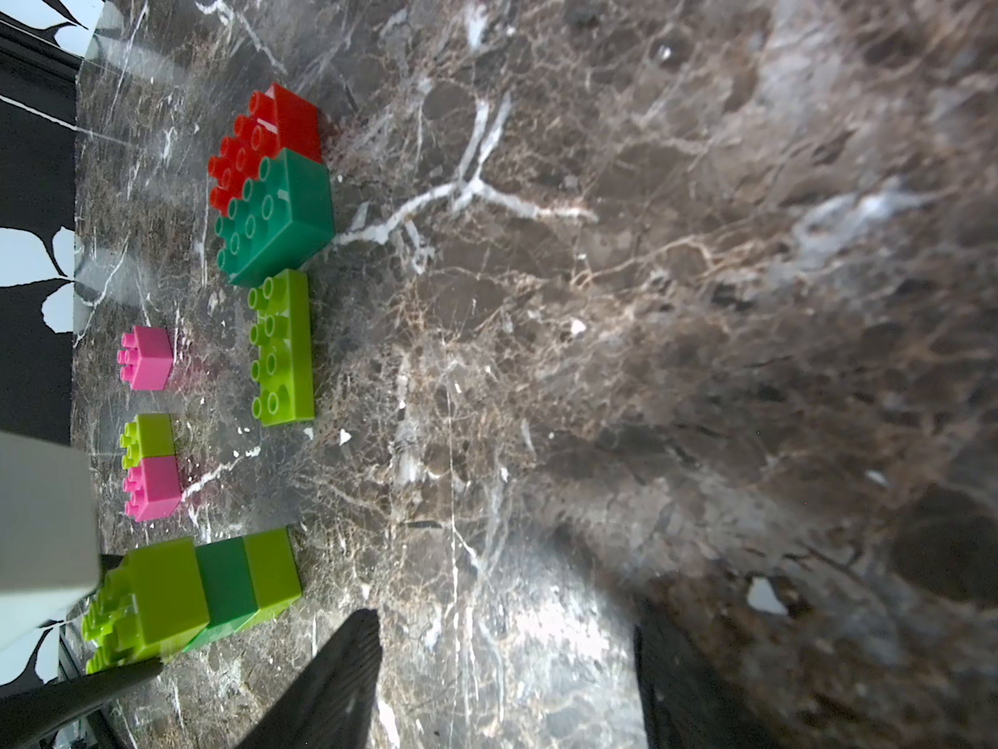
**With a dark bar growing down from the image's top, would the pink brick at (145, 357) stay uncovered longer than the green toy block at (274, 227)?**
Yes

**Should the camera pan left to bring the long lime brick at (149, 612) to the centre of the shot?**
Yes

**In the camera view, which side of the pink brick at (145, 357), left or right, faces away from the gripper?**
Left

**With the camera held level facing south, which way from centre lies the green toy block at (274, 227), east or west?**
East

